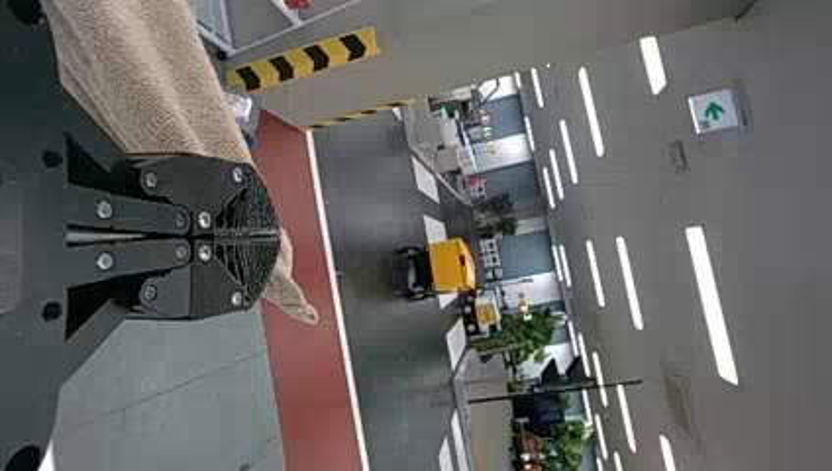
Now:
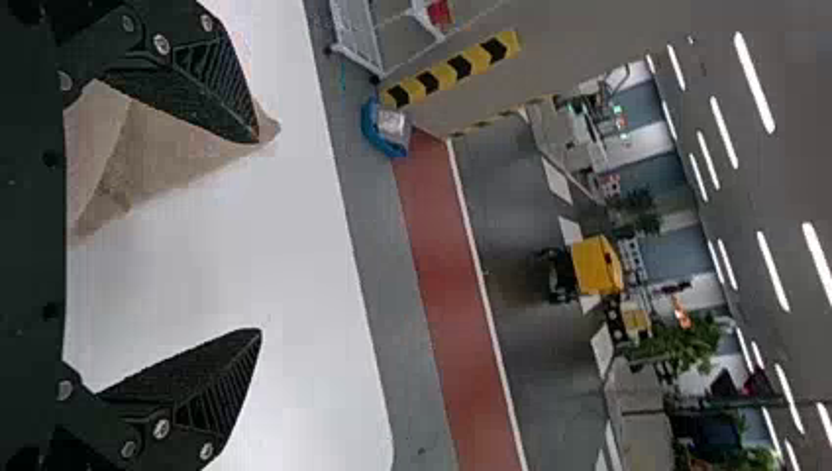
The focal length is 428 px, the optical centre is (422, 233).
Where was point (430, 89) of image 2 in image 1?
[284, 76]
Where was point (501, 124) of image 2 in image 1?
[366, 121]
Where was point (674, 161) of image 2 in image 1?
[531, 171]
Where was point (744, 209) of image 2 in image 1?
[579, 219]
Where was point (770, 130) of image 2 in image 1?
[599, 155]
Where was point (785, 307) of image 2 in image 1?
[602, 304]
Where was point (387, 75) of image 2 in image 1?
[237, 53]
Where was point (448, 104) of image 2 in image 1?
[304, 95]
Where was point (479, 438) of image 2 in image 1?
[316, 443]
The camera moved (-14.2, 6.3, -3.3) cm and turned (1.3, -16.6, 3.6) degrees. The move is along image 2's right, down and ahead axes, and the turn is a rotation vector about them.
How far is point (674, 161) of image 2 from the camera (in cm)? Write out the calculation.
Match in image 1: (531, 171)
Lens distortion: small
With the camera's turn undone = (531, 171) rotated by (-1.3, 16.6, -3.6) degrees = (673, 162)
Disparity in x = 673 − 674 = -1 px, too small to triangulate
Depth ≈ 1282.3 cm
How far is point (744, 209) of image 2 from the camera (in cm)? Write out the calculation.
Match in image 1: (579, 219)
Lens distortion: small
With the camera's turn undone = (579, 219) rotated by (-1.3, 16.6, -3.6) degrees = (740, 211)
Disparity in x = 740 − 744 = -4 px, too small to triangulate
Depth ≈ 727.6 cm
